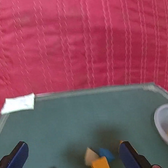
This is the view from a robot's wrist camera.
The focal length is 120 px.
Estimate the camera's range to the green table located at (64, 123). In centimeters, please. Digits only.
35.3
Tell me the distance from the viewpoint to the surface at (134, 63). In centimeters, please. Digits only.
59.8
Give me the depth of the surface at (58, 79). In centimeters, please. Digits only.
55.7
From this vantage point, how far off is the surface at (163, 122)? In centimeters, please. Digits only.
32.0
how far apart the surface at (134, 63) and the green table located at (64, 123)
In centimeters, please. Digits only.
46.4
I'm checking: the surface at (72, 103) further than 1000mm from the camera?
No
